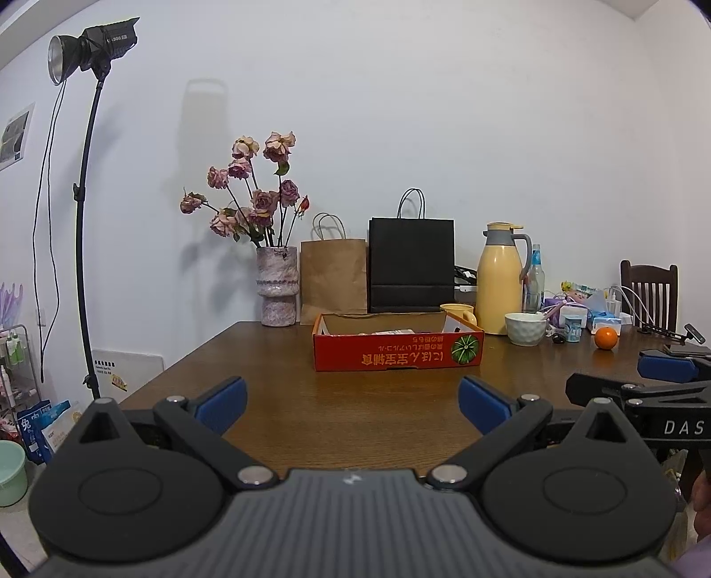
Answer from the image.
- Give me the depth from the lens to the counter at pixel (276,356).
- 69.0 cm
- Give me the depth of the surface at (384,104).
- 100.5 cm
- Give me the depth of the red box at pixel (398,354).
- 60.0 cm
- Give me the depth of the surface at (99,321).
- 108.3 cm
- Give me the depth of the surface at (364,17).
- 95.6 cm
